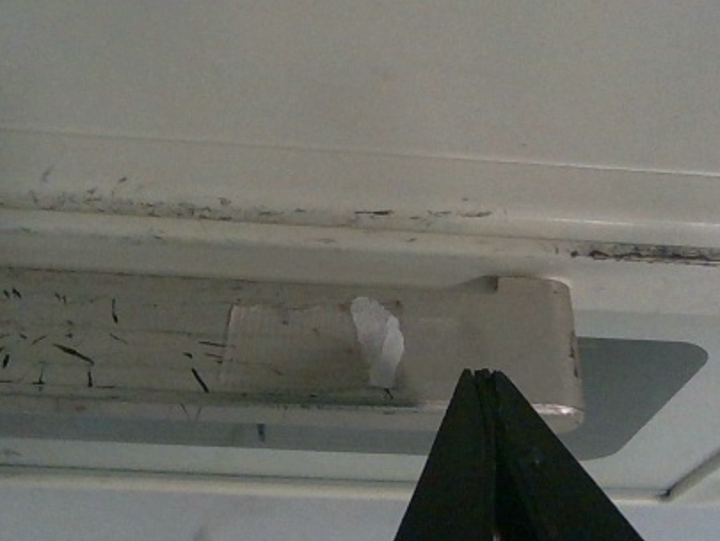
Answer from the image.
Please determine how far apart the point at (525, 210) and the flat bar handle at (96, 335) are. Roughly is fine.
0.07 meters
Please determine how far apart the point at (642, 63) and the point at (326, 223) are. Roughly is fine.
0.07 meters
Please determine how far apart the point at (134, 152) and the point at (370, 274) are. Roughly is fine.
0.04 meters
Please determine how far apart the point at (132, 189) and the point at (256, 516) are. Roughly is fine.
0.18 meters
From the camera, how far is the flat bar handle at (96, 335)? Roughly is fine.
0.11 meters
